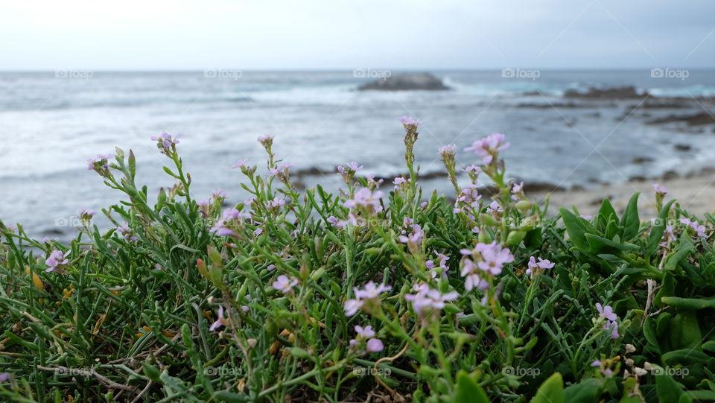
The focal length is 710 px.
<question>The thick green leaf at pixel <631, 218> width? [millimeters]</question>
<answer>About 13 mm, judging by the image.</answer>
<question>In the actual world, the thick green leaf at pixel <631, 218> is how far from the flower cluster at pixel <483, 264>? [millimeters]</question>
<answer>Looks like 212 mm.</answer>
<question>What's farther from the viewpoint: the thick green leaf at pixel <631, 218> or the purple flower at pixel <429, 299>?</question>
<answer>Probably the thick green leaf.</answer>
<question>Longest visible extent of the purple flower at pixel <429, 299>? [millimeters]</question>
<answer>Approximately 26 mm.</answer>
